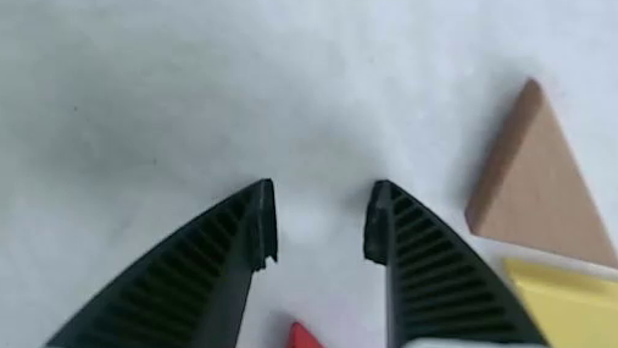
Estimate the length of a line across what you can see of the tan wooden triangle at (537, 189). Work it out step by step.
Physical size ≈ 2.4 cm
Endpoints: (467, 221), (580, 171)
Size in the image = sqrt((580 - 467)^2 + (221 - 171)^2) = 124 px
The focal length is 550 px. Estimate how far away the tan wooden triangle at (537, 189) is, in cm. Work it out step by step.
Depth = focal length * physical size / size in the image = 550 * 2.4 / 124 = 10.6 cm
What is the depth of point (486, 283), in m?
0.091
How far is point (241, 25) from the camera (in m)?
0.106
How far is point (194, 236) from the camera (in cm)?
10.3
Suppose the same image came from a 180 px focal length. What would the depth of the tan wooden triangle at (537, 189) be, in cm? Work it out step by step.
Depth = focal length * physical size / size in the image = 180 * 2.4 / 124 = 3.5 cm
